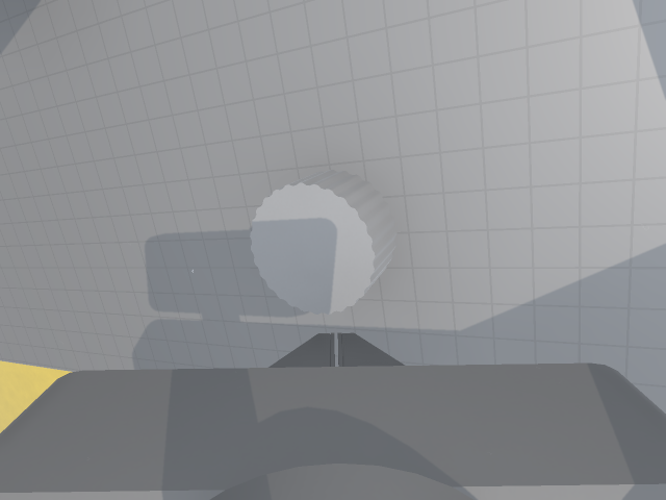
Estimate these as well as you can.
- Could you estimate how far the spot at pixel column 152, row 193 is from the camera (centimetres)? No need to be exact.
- 18 centimetres
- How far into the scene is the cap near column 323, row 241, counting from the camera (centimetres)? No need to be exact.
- 13 centimetres
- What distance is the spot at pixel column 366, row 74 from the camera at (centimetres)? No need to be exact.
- 13 centimetres
